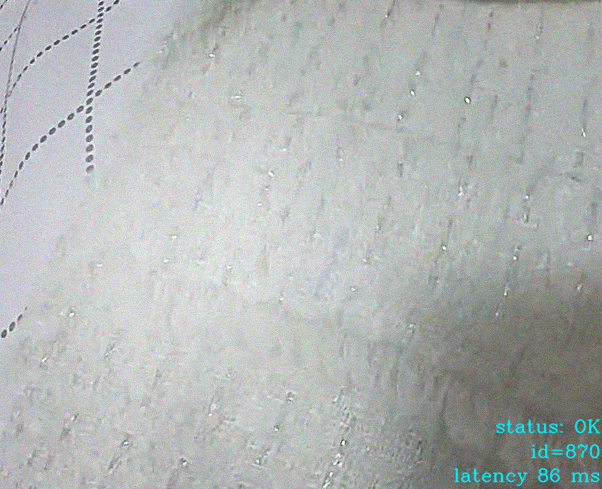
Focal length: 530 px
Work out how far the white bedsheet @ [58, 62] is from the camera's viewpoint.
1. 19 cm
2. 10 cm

1.

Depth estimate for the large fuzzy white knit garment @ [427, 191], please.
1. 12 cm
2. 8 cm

1.

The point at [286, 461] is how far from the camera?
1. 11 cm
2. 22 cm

1.

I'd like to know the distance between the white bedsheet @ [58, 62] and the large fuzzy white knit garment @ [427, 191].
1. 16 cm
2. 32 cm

1.

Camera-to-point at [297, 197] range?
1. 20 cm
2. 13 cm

2.

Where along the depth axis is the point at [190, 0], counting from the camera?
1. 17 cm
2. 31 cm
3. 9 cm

1.

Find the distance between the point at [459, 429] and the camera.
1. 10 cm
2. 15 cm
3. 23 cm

1.

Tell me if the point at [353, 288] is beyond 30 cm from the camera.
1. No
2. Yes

1.

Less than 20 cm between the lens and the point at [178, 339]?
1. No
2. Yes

2.

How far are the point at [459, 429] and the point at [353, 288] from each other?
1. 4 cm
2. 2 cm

1.

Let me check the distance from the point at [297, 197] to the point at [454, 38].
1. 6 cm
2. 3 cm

1.

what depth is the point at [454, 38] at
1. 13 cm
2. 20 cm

1.

